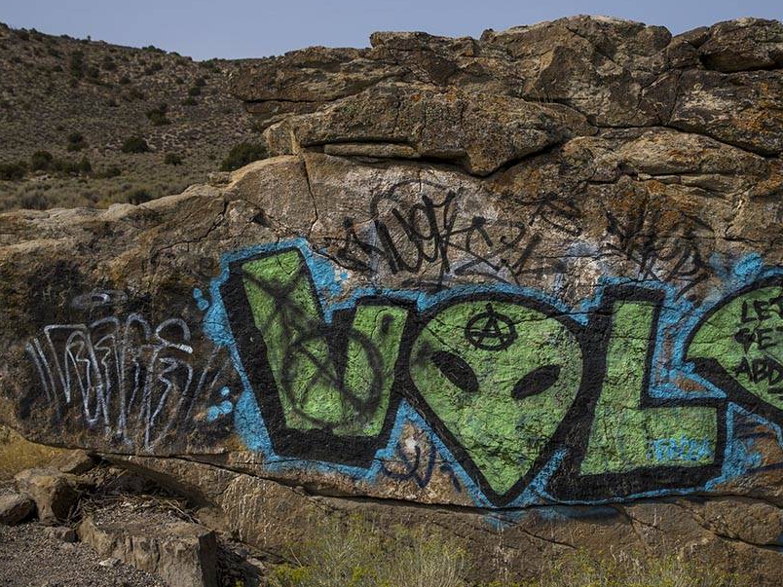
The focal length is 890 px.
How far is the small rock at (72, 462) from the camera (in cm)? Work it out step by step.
Endpoints: (51, 459), (96, 465)
Physical size ≈ 28.7 cm
Size in the image = √((96 − 51)² + (465 − 459)²) = 45 px
Distance = focal length × physical size ÷ size in the image = 890 × 28.7 ÷ 45 = 567.6 cm
